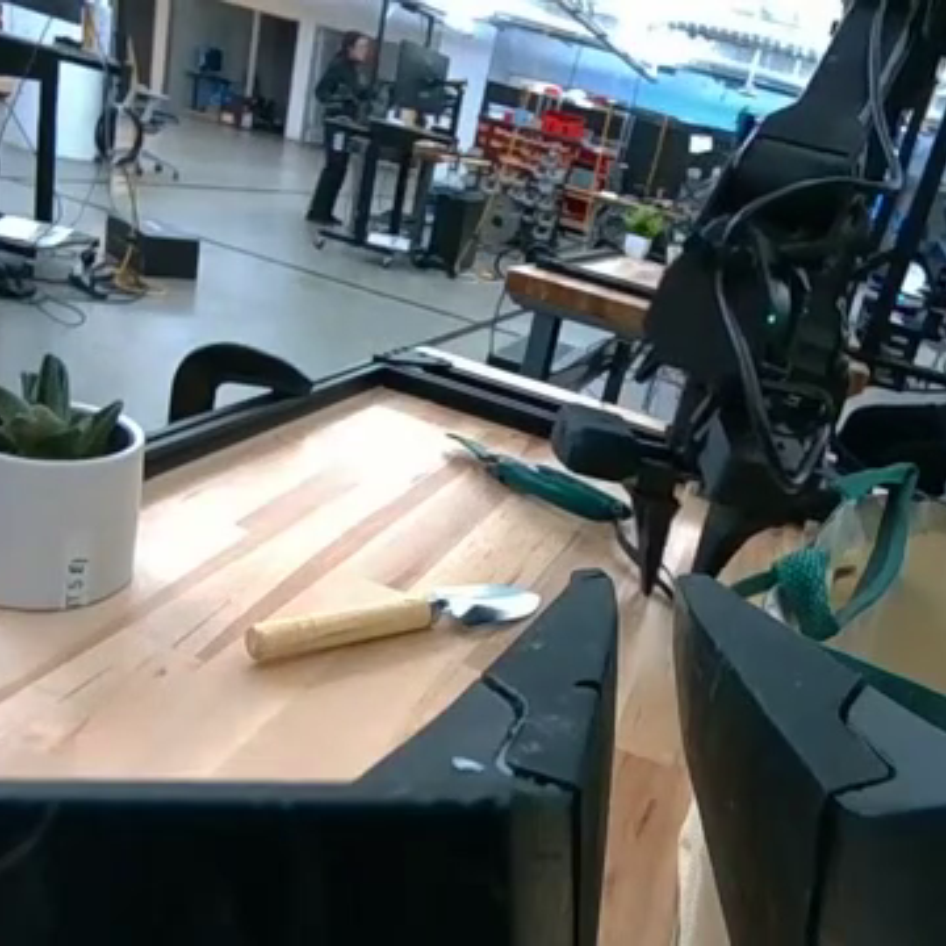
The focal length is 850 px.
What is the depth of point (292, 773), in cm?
33.1
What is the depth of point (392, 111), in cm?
490.8
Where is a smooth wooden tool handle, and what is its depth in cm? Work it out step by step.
Location: (290, 634)
Opposite edges: (245, 645), (431, 608)
Span in the image = √((431 − 245)² + (645 − 608)²) = 190 px
Physical span ≈ 9.4 cm
Distance = focal length × physical span / span in the image = 850 × 9.4 / 190 = 42.1 cm
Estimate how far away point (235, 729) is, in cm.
34.7
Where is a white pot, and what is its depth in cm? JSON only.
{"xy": [43, 511], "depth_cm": 37.7}
